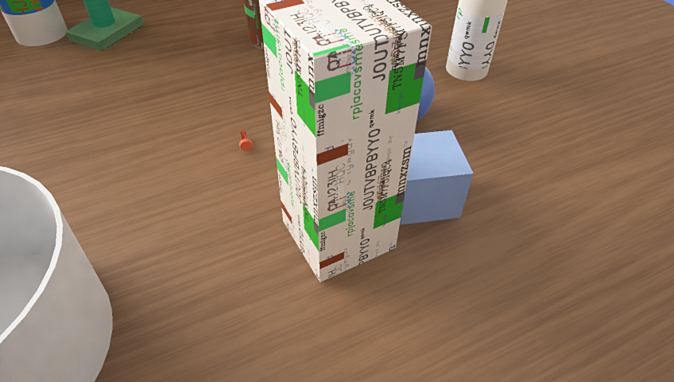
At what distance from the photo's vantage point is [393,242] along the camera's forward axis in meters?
0.378

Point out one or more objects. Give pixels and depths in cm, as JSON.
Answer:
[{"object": "box", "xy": [343, 121], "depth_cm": 26.3}]

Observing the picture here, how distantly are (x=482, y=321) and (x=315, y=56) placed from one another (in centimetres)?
22.5

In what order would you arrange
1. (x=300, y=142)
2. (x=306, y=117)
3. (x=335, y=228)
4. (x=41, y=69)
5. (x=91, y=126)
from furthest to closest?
(x=41, y=69), (x=91, y=126), (x=335, y=228), (x=300, y=142), (x=306, y=117)

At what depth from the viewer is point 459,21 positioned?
514 mm

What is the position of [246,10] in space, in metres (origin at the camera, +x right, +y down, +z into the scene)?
(-0.105, -0.210, 0.563)

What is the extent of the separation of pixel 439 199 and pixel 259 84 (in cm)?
26.1

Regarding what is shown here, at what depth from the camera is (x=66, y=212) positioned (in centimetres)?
40.9

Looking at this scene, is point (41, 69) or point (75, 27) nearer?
point (41, 69)

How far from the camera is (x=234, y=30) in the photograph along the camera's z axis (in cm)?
62.3

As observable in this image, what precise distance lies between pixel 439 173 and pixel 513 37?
1.119 ft

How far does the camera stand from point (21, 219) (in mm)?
344

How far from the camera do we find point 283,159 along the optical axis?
1.102ft

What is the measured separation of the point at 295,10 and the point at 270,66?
0.138 ft

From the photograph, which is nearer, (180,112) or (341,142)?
(341,142)

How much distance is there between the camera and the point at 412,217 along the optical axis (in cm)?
39.9

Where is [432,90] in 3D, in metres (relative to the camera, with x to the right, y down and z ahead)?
(0.091, -0.096, 0.461)

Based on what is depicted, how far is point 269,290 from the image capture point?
359 mm
